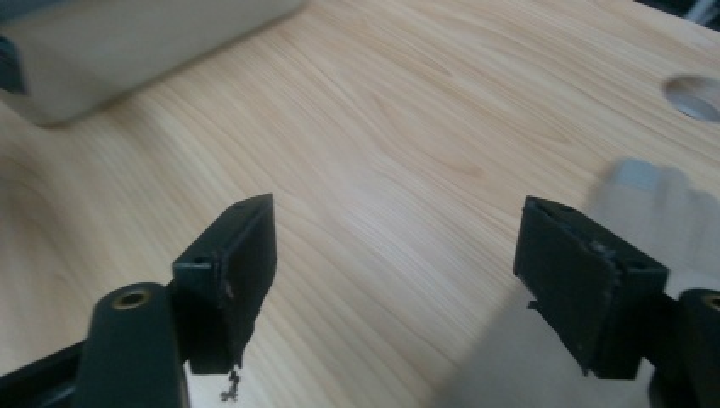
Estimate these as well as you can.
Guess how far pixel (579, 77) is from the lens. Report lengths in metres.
Roughly 0.272 m.
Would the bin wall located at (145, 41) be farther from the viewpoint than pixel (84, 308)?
Yes.
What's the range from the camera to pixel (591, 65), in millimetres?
Roughly 278 mm.
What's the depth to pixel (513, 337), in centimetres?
Roughly 17.6 cm.
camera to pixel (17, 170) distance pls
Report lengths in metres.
Roughly 0.243 m.
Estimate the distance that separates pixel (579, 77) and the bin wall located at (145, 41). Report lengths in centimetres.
Roughly 31.8 cm.
